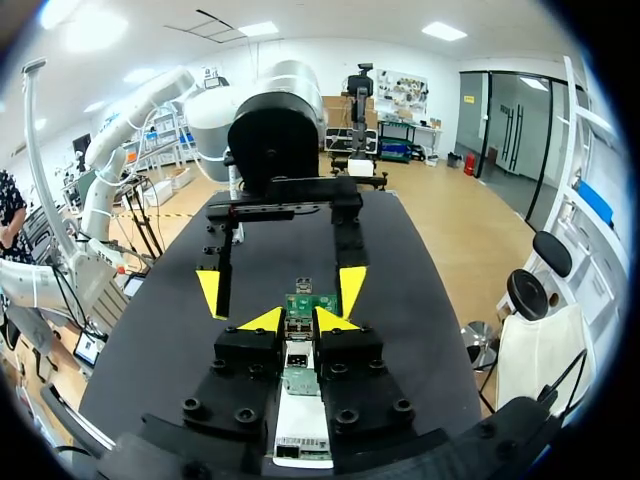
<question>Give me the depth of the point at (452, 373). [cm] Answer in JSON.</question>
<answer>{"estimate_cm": 21.3}</answer>
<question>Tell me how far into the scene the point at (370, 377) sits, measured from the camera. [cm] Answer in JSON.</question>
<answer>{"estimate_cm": 6.9}</answer>
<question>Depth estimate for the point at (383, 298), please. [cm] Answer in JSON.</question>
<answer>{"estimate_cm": 35.8}</answer>
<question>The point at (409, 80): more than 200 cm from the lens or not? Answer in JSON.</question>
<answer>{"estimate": true}</answer>
